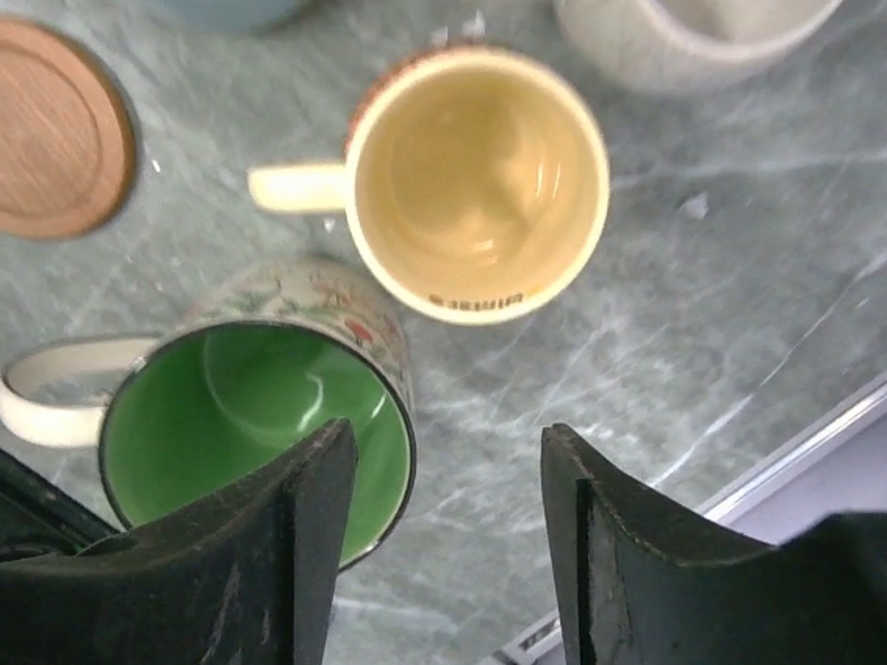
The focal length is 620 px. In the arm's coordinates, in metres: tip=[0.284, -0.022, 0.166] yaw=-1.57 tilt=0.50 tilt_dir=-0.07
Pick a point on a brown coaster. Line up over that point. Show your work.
Brown coaster: at (44, 121)
Spot straight below the gripper: (451, 268)
Offset right in the image ~ -0.173 m
Offset up in the image ~ 0.067 m
Image right, in the arm's axes = (cos(yaw), sin(yaw)) = (cos(-1.57), sin(-1.57)) = (0.001, -1.000)
Image up, in the arm's axes = (-sin(yaw), cos(yaw)) = (1.000, 0.001)
Move = offset right * image right + offset up * image up = -0.173 * (0.001, -1.000) + 0.067 * (1.000, 0.001) = (0.067, 0.173) m
Target = tip + move = (0.284, -0.022) + (0.067, 0.173) = (0.351, 0.151) m
Length of the move = sqrt(0.067**2 + 0.173**2) = 0.186 m
Lined up already (within 0.02 m)? 0.186 >= 0.02, so no
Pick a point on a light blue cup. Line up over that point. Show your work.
Light blue cup: at (235, 14)
Spot straight below the gripper: (451, 268)
Offset right in the image ~ -0.088 m
Offset up in the image ~ 0.108 m
Image right, in the arm's axes = (cos(yaw), sin(yaw)) = (cos(-1.57), sin(-1.57)) = (0.001, -1.000)
Image up, in the arm's axes = (-sin(yaw), cos(yaw)) = (1.000, 0.001)
Move = offset right * image right + offset up * image up = -0.088 * (0.001, -1.000) + 0.108 * (1.000, 0.001) = (0.108, 0.088) m
Target = tip + move = (0.284, -0.022) + (0.108, 0.088) = (0.392, 0.066) m
Length of the move = sqrt(0.108**2 + 0.088**2) = 0.139 m
Lined up already (within 0.02 m)? 0.139 >= 0.02, so no
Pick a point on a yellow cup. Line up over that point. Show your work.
Yellow cup: at (468, 186)
Spot straight below the gripper: (451, 268)
Offset right in the image ~ 0.007 m
Offset up in the image ~ 0.040 m
Image right, in the arm's axes = (cos(yaw), sin(yaw)) = (cos(-1.57), sin(-1.57)) = (0.001, -1.000)
Image up, in the arm's axes = (-sin(yaw), cos(yaw)) = (1.000, 0.001)
Move = offset right * image right + offset up * image up = 0.007 * (0.001, -1.000) + 0.040 * (1.000, 0.001) = (0.040, -0.007) m
Target = tip + move = (0.284, -0.022) + (0.040, -0.007) = (0.324, -0.029) m
Length of the move = sqrt(0.040**2 + (-0.007)**2) = 0.041 m
Lined up already (within 0.02 m)? 0.041 >= 0.02, so no
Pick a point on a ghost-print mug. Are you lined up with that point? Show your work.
Ghost-print mug: at (294, 348)
Spot straight below the gripper: (451, 268)
Offset right in the image ~ -0.077 m
Offset up in the image ~ -0.036 m
Image right, in the arm's axes = (cos(yaw), sin(yaw)) = (cos(-1.57), sin(-1.57)) = (0.001, -1.000)
Image up, in the arm's axes = (-sin(yaw), cos(yaw)) = (1.000, 0.001)
Move = offset right * image right + offset up * image up = -0.077 * (0.001, -1.000) + (-0.036) * (1.000, 0.001) = (-0.036, 0.077) m
Target = tip + move = (0.284, -0.022) + (-0.036, 0.077) = (0.248, 0.055) m
Length of the move = sqrt((-0.036)**2 + 0.077**2) = 0.085 m
Lined up (within 0.02 m)? 0.085 >= 0.02, so no
